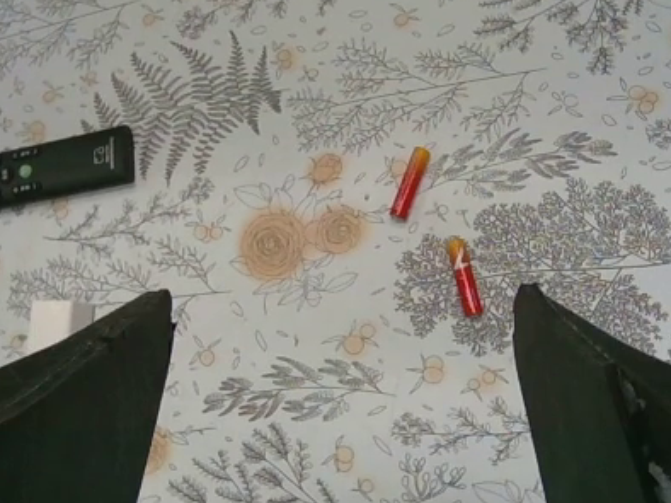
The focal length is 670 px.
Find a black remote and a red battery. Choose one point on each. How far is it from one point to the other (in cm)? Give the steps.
Black remote: pixel (96, 161), depth ~ 42.9 cm
Red battery: pixel (458, 251), depth ~ 37.3 cm
Gap in the image plane ~ 23.0 cm
Depth gap = 42.9 - 37.3 = 5.6 cm
Straight-line distance = sqrt(gap in the image plane**2 + depth gap**2) = sqrt(23.0**2 + 5.6**2) = 23.7 cm
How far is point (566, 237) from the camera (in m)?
0.371
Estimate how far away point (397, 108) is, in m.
0.408
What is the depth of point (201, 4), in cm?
45.6
